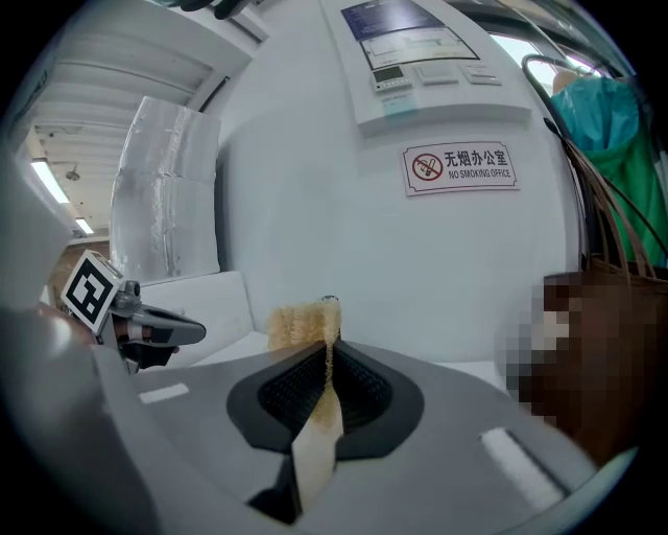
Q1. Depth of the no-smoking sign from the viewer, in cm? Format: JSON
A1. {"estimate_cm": 23.8}

